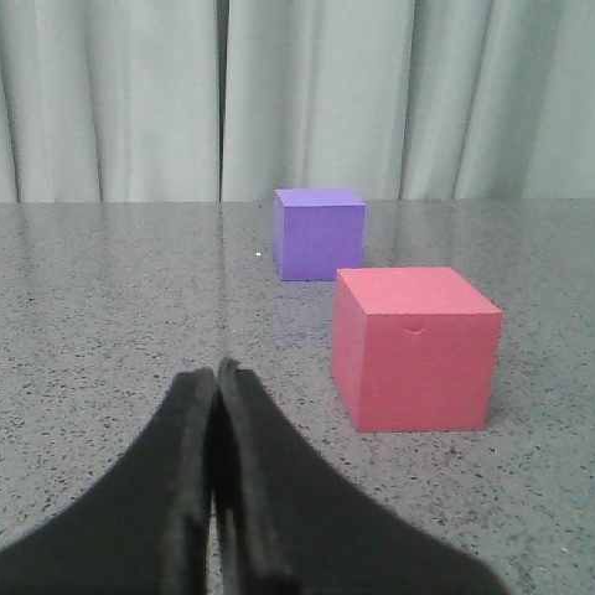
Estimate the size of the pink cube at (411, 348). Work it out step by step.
Actual size ~ 7.9 cm
Endpoints: (332, 348), (496, 348)
Size in the image = 496 - 332 = 164 px
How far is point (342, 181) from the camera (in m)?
0.716
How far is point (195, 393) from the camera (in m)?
0.107
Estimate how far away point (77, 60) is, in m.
0.664
